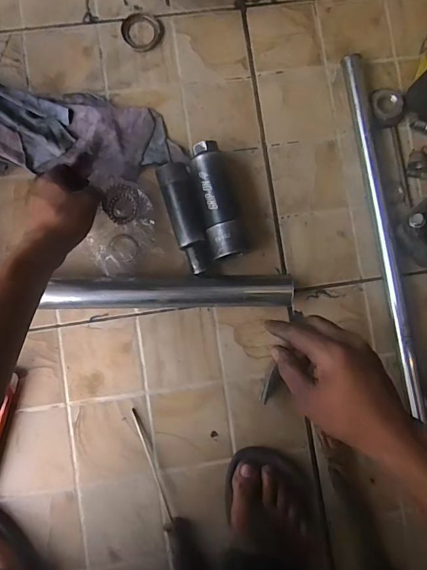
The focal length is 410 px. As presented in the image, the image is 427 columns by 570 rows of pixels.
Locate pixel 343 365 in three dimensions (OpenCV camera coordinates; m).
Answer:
(0.106, 0.065, 0.333)

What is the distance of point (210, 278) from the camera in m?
0.533

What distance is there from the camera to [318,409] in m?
0.347

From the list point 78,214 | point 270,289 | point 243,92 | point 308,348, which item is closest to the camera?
point 308,348

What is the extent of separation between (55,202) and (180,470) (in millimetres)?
356

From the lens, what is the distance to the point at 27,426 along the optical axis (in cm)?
51.3

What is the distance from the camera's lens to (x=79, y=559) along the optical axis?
510 millimetres

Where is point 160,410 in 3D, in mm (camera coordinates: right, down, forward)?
(-69, 161, 528)

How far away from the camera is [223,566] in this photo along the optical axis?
0.496 m

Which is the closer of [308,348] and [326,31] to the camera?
[308,348]

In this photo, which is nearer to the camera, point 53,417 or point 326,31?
point 53,417

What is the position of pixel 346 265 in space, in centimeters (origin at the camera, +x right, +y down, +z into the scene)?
(18.0, -2.6, 55.4)

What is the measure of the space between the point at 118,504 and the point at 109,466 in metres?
0.049

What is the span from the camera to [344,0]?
22.78 inches

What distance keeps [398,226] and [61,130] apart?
1.488ft

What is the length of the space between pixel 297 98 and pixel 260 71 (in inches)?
2.46

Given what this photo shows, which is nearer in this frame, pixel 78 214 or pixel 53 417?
pixel 78 214

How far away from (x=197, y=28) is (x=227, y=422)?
0.533 metres

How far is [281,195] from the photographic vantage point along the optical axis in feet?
1.820

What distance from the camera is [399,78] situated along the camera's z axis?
22.59 inches

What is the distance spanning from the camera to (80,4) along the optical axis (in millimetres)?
558

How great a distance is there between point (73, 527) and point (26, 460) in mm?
101

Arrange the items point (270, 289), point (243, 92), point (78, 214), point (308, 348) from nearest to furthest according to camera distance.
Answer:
point (308, 348), point (78, 214), point (270, 289), point (243, 92)
